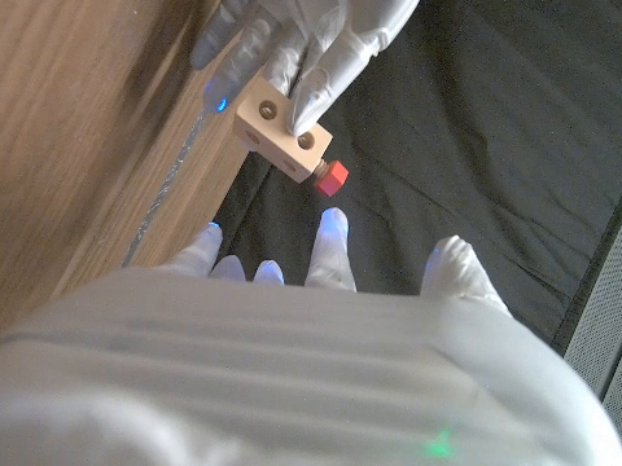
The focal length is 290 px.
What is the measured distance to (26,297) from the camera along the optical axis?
196 mm

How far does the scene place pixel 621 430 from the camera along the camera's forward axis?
1176 mm

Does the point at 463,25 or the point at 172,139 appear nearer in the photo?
the point at 172,139

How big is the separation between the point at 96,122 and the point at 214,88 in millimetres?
84

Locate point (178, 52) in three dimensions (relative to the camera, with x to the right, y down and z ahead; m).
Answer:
(-0.109, -0.136, 0.234)

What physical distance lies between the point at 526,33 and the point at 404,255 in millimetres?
558

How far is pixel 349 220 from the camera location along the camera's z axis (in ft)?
2.046

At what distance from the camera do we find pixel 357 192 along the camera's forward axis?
0.630 m

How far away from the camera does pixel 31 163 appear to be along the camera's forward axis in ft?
0.515

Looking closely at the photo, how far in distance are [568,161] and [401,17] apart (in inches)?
30.09

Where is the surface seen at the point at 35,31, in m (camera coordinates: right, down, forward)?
(-0.128, -0.087, 0.131)

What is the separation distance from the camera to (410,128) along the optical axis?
657 millimetres

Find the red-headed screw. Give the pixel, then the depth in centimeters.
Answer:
[328,177], 19.4 centimeters

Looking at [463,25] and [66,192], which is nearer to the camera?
[66,192]

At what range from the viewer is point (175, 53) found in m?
0.232

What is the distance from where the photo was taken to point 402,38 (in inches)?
26.16

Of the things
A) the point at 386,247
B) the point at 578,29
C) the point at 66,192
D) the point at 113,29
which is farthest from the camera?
the point at 578,29

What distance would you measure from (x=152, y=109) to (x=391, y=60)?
1.915 ft
